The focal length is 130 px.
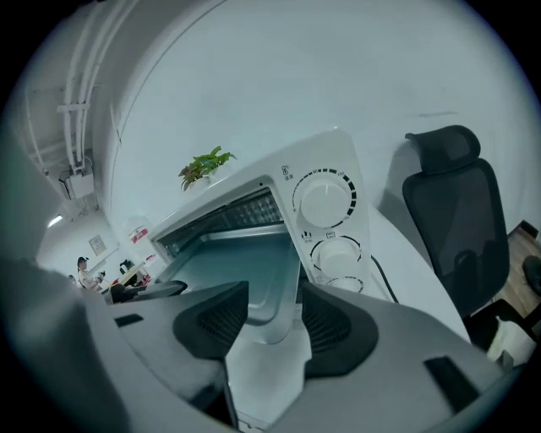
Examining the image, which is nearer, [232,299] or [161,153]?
[232,299]

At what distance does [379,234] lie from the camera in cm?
30.9

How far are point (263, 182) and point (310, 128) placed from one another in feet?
1.41

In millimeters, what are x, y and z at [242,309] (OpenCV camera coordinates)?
(-24, 72, 89)

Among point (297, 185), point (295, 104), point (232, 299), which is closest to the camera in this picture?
point (232, 299)

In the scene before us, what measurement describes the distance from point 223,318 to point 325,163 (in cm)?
12.9

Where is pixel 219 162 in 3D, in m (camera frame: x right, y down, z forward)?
(-0.115, -0.123, 0.249)

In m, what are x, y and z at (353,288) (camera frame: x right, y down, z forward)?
(0.099, 0.085, 0.129)

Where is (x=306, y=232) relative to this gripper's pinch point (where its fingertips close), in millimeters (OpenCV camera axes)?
(40, -40, 14)

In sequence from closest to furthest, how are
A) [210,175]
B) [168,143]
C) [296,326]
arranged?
1. [296,326]
2. [210,175]
3. [168,143]

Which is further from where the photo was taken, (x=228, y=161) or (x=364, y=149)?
(x=364, y=149)

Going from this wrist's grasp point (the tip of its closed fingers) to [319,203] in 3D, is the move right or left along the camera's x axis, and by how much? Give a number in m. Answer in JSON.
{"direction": "right", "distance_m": 0.044}

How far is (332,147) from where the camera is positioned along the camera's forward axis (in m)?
0.08

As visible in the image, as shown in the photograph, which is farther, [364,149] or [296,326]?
[364,149]

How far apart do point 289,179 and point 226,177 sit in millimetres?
62

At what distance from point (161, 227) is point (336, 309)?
27.8cm

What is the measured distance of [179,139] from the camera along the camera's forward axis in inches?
21.35

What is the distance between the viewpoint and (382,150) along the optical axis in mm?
342

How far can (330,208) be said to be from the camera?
9.4 centimetres

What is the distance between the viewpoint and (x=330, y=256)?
0.367 ft

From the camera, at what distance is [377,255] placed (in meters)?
0.26

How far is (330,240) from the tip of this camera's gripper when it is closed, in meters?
0.07

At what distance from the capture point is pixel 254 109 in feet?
1.33

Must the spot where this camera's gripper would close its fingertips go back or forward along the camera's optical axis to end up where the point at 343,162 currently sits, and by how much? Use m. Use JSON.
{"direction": "back", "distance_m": 0.022}

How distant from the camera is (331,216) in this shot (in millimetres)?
97

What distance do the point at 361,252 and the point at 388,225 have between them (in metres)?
0.34

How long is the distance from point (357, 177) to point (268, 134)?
0.47 m
